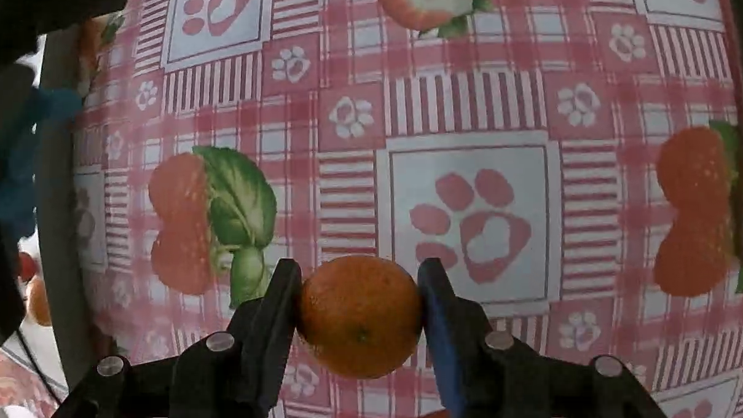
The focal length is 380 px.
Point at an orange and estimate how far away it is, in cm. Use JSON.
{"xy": [358, 303], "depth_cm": 9.6}
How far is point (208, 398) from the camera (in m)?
0.057
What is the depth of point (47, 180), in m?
0.222
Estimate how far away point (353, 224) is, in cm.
17.8
